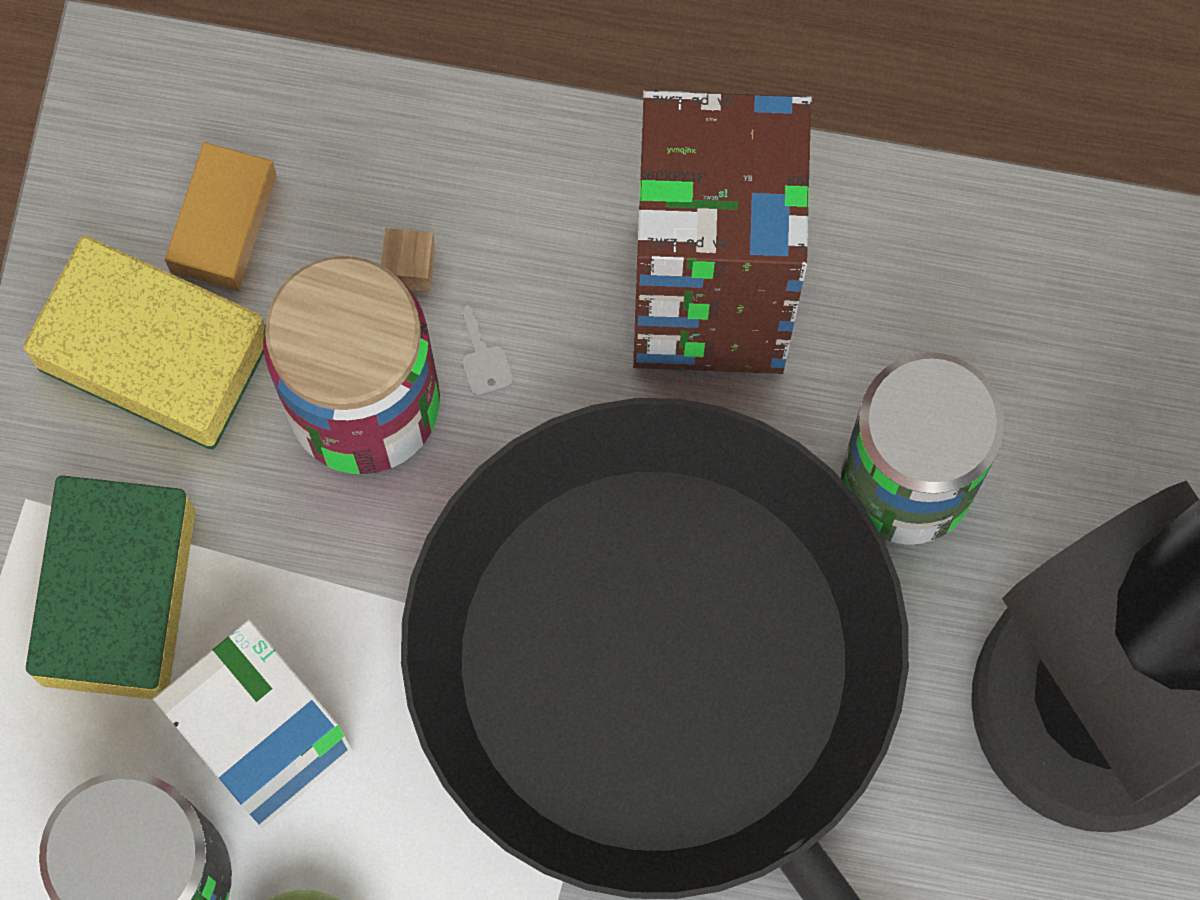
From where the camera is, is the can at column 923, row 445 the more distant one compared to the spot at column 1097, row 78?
No

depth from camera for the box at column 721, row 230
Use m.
1.37 m

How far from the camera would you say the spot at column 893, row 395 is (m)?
1.42 m

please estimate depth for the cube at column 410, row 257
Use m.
1.54 m

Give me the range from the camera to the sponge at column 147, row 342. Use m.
1.51 m

